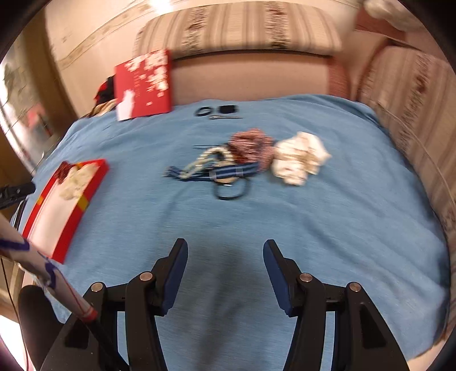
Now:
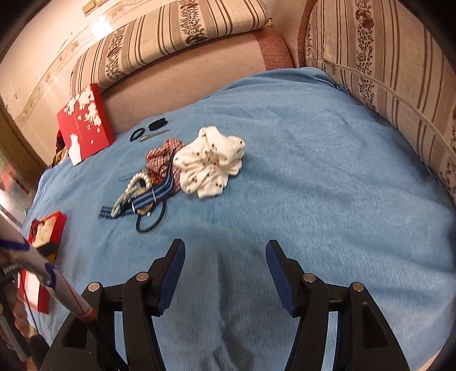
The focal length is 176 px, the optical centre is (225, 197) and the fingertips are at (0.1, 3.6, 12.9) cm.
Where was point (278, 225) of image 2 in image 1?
[340, 219]
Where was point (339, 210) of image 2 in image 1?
[375, 219]
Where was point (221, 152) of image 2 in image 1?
[317, 155]
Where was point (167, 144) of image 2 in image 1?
[255, 131]
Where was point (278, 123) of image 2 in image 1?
[338, 145]
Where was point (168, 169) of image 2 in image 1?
[257, 153]
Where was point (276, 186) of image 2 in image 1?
[338, 191]
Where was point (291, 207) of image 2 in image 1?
[347, 209]
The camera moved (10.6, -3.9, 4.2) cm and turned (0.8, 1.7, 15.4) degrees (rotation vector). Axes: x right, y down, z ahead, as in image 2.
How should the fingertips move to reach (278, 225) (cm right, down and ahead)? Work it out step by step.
In image 1: (340, 219)
Lens distortion: too large to triangulate
Depth ≈ 17.3 cm
Right of the camera ≈ 5.5 cm
Down from the camera ≈ 2.9 cm
Offset = (right, down, depth) - fingertips = (5.5, 2.9, 17.3) - (0.1, 3.6, 12.9) = (5.4, -0.7, 4.4) cm
Between the fingers? no
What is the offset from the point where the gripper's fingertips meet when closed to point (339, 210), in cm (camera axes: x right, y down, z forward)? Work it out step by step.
In image 1: (375, 219)
Lens distortion: too large to triangulate
Depth ≈ 16.0 cm
Right of the camera ≈ 12.4 cm
Down from the camera ≈ 1.4 cm
Offset = (right, down, depth) - fingertips = (12.4, 1.4, 16.0) - (0.1, 3.6, 12.9) = (12.3, -2.2, 3.1) cm
Between the fingers? no
